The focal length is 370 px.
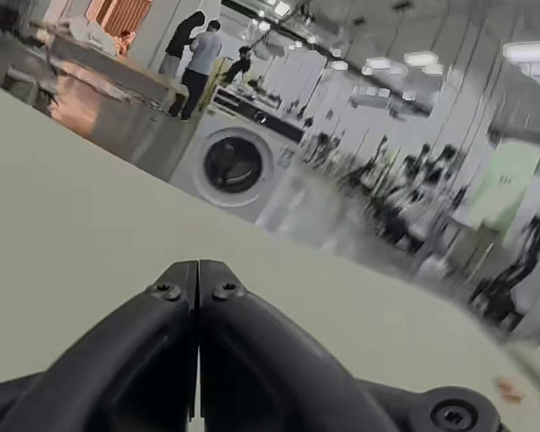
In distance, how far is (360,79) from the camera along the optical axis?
26.524 ft

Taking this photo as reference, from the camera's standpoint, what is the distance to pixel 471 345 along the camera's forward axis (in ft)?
3.221

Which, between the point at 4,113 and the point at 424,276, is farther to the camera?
the point at 424,276

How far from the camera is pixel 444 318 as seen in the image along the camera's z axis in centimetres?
111.4

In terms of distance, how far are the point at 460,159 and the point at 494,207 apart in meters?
2.184

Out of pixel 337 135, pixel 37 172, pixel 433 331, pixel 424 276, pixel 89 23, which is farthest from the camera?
pixel 337 135

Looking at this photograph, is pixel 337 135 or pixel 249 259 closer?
pixel 249 259

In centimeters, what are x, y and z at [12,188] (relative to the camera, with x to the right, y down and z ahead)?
(-40.4, -2.1, 49.5)

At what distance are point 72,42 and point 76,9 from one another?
5.450m

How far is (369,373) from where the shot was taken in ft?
2.035

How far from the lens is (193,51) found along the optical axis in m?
4.949

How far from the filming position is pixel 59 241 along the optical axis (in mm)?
473

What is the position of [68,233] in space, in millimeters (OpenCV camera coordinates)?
(-292, 41, 501)

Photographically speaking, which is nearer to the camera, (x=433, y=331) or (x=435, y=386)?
(x=435, y=386)

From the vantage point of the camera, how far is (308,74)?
8021 mm

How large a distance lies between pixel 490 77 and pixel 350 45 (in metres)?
3.514

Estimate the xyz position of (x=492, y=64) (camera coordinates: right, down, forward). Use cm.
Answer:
(476.7, -270.6, 648.9)

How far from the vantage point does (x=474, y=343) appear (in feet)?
3.324

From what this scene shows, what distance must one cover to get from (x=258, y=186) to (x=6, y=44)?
176.73 inches

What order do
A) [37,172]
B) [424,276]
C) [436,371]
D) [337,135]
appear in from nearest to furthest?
[37,172]
[436,371]
[424,276]
[337,135]

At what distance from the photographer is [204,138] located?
2046mm

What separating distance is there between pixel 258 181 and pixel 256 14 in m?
7.412

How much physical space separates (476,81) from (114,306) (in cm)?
801.9
